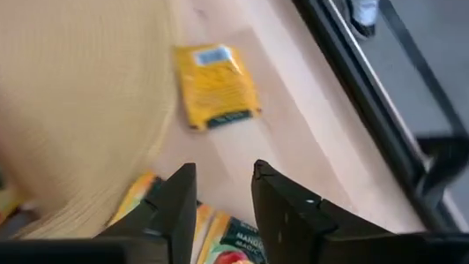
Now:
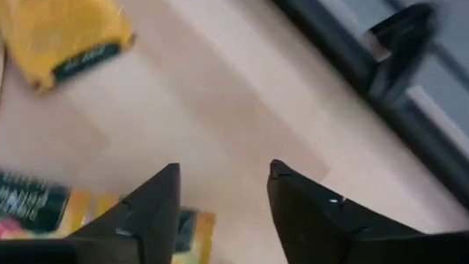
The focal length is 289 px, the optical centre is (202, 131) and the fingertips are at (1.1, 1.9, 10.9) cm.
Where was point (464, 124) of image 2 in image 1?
out of view
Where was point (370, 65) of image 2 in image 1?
[417, 169]
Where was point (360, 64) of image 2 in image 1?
[408, 164]
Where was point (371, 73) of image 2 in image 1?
[417, 176]
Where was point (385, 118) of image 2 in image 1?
[419, 213]
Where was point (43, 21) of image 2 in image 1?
[208, 87]
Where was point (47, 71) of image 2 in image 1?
[202, 120]
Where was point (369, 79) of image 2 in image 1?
[415, 181]
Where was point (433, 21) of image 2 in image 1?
out of view
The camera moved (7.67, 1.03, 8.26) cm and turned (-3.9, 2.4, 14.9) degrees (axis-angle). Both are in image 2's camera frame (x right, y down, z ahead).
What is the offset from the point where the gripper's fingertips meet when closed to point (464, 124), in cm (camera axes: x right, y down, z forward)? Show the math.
In image 1: out of view, so can't triangulate
Depth by eye ~ 21.2 cm
Right of the camera ~ 19.5 cm
Down from the camera ~ -0.6 cm
Offset = (right, down, depth) - fingertips = (19.5, -0.6, 21.2) - (1.1, 1.9, 10.9) = (18.4, -2.5, 10.3) cm
Between the fingers? no
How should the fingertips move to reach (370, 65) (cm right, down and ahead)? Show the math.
In image 1: (417, 169)
Lens distortion: small
With the camera's turn undone = (417, 169) rotated by (3.9, -2.4, -14.9) degrees = (399, 95)
Parallax in y = 95 - 65 = 30 px
Pixels from centre = 95 - 131 = -36 px
Depth = (focal length * move down - pixels from centre * move ahead) / parallax = (289 * 1.03 - (-36) * 8.26) / 30 = (297.67 - (-297.36)) / 30 = 595.03 / 30 = 19.8 cm
Right of the camera ~ 11.7 cm
Down from the camera ~ -4.6 cm
Offset = (right, down, depth) - fingertips = (11.7, -4.6, 19.8) - (1.1, 1.9, 10.9) = (10.6, -6.5, 8.9) cm
Between the fingers? no
